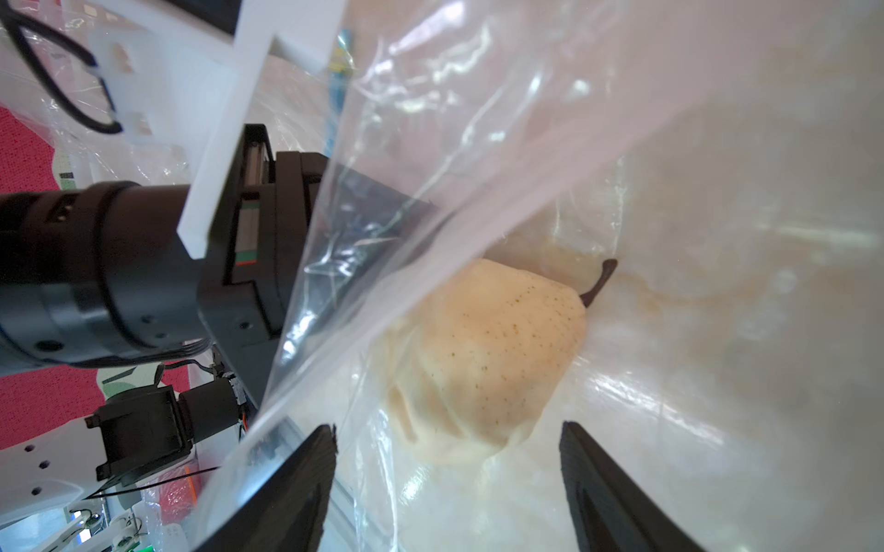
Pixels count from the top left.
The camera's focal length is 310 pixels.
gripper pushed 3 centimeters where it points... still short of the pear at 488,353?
no

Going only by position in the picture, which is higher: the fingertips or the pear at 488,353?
the pear at 488,353

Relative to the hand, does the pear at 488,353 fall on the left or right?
right

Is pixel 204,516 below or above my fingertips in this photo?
below

